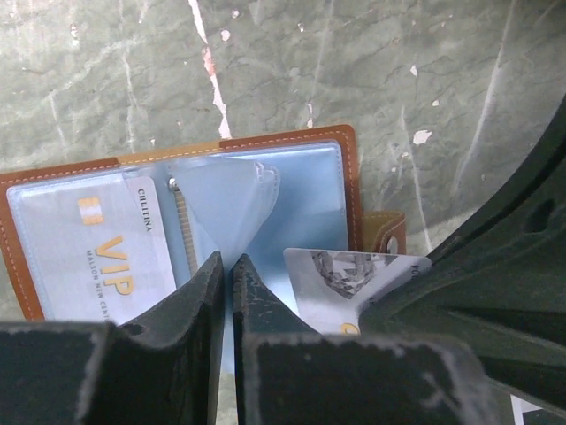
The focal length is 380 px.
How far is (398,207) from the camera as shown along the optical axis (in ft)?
0.61

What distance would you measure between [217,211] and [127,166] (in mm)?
43

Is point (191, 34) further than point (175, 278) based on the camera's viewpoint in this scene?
No

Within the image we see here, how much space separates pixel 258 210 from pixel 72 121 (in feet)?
0.28

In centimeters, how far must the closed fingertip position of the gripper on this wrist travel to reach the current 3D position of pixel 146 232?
4.5

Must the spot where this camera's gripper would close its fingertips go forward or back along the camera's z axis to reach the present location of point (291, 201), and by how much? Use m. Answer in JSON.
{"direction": "forward", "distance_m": 0.020}

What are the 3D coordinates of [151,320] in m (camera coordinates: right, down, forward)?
(-0.028, 0.023, 0.078)

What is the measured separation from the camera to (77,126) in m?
0.15

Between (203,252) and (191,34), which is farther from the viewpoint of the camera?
(203,252)

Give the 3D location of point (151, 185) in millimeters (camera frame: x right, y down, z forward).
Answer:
(-57, -12, 161)

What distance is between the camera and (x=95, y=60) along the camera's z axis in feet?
0.48

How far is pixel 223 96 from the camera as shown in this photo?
15.8 centimetres

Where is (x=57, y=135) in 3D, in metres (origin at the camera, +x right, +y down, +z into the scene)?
(-0.094, -0.032, 0.150)

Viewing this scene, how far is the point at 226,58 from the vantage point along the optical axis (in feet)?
0.51

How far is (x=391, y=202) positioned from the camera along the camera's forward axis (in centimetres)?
18.5

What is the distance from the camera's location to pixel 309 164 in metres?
0.17

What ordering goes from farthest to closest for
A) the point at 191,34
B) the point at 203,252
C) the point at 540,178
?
the point at 203,252
the point at 191,34
the point at 540,178

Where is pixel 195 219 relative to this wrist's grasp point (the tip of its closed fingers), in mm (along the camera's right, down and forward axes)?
(-19, -15, 20)

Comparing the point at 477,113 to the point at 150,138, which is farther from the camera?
the point at 477,113

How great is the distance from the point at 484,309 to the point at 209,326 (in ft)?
0.28

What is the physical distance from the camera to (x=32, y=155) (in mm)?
151

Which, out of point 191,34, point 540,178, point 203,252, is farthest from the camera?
point 203,252

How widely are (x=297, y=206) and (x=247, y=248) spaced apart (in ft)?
0.10

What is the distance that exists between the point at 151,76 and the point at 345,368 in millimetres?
149

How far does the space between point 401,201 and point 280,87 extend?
78 millimetres

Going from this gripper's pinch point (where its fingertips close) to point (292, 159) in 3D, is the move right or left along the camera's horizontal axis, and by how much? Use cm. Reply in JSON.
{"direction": "right", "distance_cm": 2.4}

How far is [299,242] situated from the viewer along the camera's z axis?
0.17 metres
